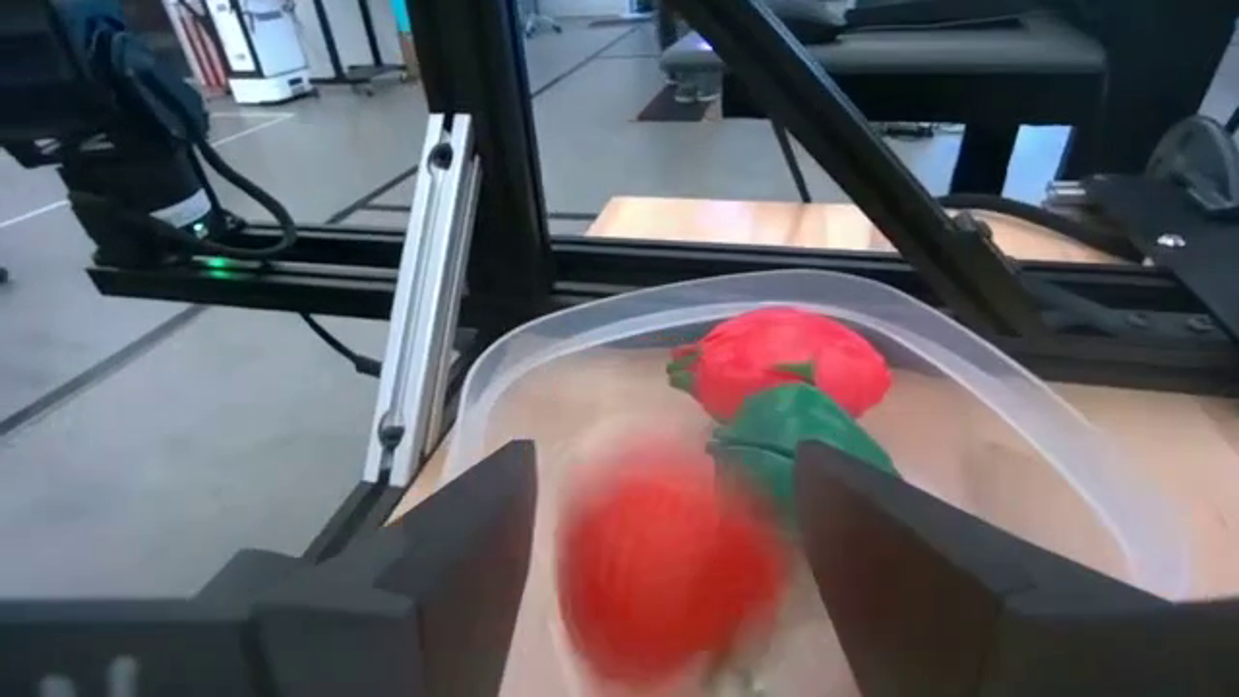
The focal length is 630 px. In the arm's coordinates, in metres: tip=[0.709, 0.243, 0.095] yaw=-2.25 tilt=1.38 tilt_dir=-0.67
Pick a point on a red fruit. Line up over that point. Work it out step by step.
Red fruit: pixel (672, 560)
Where the gripper would land: (681, 626)
Gap right in the picture ≈ -0.001 m
Gap up in the picture ≈ 0.009 m
Picture right, in the arm's axes = (cos(yaw), sin(yaw)) = (cos(-2.25), sin(-2.25)) = (-0.628, -0.778)
Picture up, in the arm's axes = (-sin(yaw), cos(yaw)) = (0.778, -0.628)
Move = gap right × picture right + gap up × picture up = -0.001 × (-0.628, -0.778) + 0.009 × (0.778, -0.628) = (0.008, -0.005) m
Target = tip + move = (0.709, 0.243) + (0.008, -0.005) = (0.717, 0.238) m
Distance to move = √(0.008² + (-0.005)²) = 0.009 m
Lined up before the move (within 0.02 m)? 0.009 < 0.02, so yes
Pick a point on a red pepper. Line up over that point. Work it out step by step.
Red pepper: pixel (777, 347)
Where the gripper would land: (681, 626)
Gap right in the picture ≈ 0.041 m
Gap up in the picture ≈ 0.093 m
Picture right, in the arm's axes = (cos(yaw), sin(yaw)) = (cos(-2.25), sin(-2.25)) = (-0.628, -0.778)
Picture up, in the arm's axes = (-sin(yaw), cos(yaw)) = (0.778, -0.628)
Move = gap right × picture right + gap up × picture up = 0.041 × (-0.628, -0.778) + 0.093 × (0.778, -0.628) = (0.047, -0.090) m
Target = tip + move = (0.709, 0.243) + (0.047, -0.090) = (0.756, 0.153) m
Distance to move = √(0.047² + (-0.090)²) = 0.102 m
Lined up before the move (within 0.02 m)? 0.102 ≥ 0.02, so no
